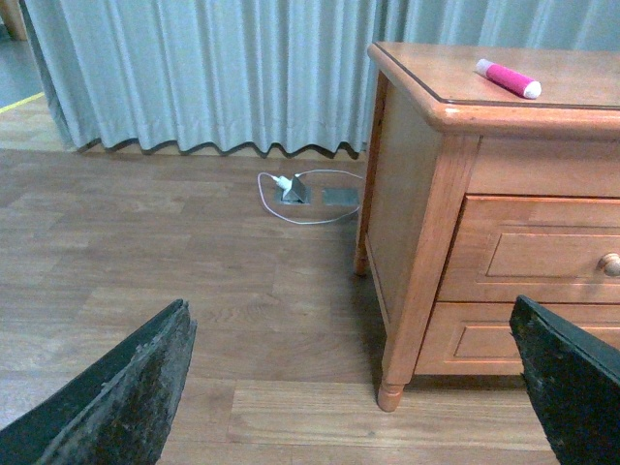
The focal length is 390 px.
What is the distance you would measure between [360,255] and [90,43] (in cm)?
120.6

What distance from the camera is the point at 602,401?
2.82 inches

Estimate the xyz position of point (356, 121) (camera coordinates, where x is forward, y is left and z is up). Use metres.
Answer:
(1.544, -0.185, 0.466)

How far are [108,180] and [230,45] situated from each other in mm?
644

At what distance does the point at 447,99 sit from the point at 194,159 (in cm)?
135.1

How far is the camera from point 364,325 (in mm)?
829

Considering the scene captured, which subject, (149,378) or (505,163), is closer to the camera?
(149,378)

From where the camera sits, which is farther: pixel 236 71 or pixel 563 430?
pixel 236 71

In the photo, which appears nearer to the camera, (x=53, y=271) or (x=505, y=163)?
(x=505, y=163)

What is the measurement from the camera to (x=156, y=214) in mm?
1183

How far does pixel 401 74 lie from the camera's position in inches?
18.01

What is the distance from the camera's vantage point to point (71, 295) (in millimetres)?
878

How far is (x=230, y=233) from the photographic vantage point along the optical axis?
1.104 metres

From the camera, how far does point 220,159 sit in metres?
1.557

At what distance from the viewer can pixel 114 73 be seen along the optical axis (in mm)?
1405

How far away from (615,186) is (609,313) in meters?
0.202

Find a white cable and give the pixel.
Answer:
(284, 182)

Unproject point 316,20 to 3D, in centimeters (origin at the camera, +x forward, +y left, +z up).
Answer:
(131.6, -2.2, 74.5)
